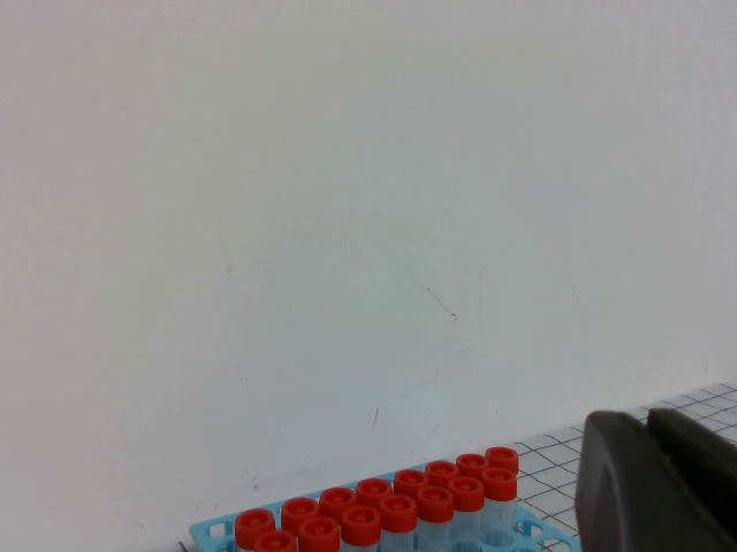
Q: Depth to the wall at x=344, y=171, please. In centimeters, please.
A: 70.6 centimeters from the camera.
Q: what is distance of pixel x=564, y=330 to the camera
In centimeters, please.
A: I'd say 90.7 centimeters.
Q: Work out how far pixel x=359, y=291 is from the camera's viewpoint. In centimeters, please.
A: Its depth is about 74.3 centimeters.
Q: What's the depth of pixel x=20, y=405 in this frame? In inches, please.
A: 23.4 inches.
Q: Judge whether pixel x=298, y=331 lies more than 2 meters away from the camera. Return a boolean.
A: False
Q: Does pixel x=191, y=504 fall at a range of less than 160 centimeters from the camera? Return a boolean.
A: True
